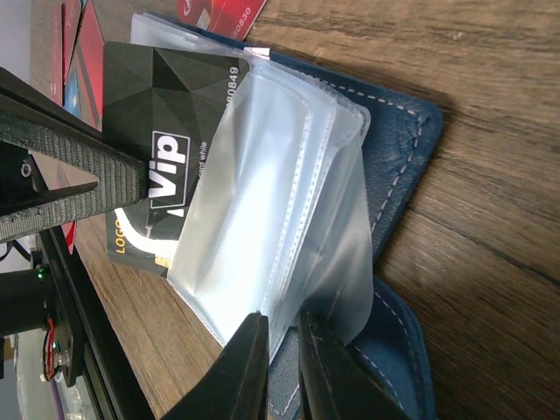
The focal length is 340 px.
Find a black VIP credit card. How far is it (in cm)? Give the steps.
Location: (166, 96)
Edge pixels: (153, 238), (177, 51)
Size in pixels = √((177 − 153)² + (238 − 51)²) = 189 px
Real size ≈ 6.9 cm
Distance from the camera = focal length × real size / size in pixels = 340 × 6.9 / 189 = 12.4 cm
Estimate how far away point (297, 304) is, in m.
0.09
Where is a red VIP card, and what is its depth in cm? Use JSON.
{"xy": [230, 17], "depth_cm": 12.3}
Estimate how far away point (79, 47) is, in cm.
27.4
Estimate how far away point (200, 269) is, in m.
0.12
